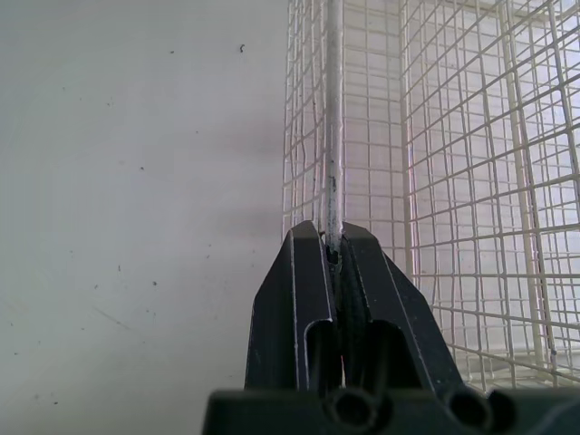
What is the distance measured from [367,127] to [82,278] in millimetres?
174

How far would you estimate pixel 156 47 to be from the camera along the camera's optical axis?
190 millimetres

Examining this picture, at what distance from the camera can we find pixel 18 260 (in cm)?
16.1

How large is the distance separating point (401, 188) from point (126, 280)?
0.522 feet

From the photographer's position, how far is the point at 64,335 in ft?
0.53

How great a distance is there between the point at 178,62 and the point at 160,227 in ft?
0.30

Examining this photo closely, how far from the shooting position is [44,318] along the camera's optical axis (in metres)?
0.16

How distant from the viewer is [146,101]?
0.607ft

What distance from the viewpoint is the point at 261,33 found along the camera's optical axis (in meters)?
0.21

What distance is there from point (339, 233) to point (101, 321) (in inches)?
5.42

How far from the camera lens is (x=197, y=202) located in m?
0.18

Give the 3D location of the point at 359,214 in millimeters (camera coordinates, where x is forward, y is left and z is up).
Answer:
(203, -40, 1)

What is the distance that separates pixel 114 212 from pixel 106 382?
0.08m

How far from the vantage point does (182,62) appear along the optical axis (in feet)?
0.63

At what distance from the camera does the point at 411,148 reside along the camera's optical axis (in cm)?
21.8

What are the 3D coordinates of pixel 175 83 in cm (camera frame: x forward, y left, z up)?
(19.0, 6.2, 7.1)

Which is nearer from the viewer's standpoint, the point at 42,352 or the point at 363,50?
the point at 42,352

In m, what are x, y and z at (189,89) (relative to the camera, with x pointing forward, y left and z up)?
(0.192, 0.054, 0.069)

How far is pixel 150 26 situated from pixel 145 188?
0.09m
